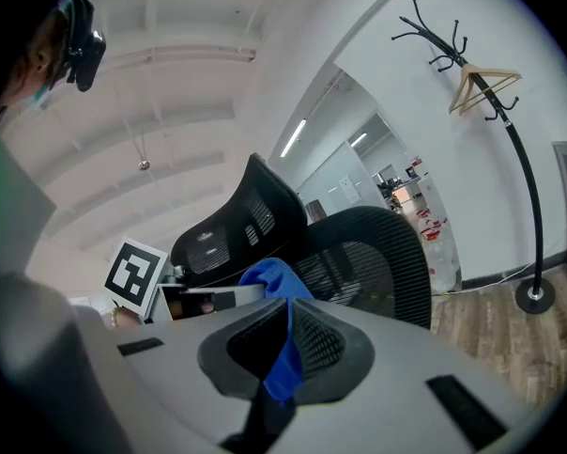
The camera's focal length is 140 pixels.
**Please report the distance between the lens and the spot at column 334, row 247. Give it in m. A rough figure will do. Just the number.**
0.17

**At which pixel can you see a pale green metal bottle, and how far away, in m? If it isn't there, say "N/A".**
N/A

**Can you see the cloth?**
Yes.

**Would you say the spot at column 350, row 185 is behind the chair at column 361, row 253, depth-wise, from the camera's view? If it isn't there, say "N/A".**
Yes.

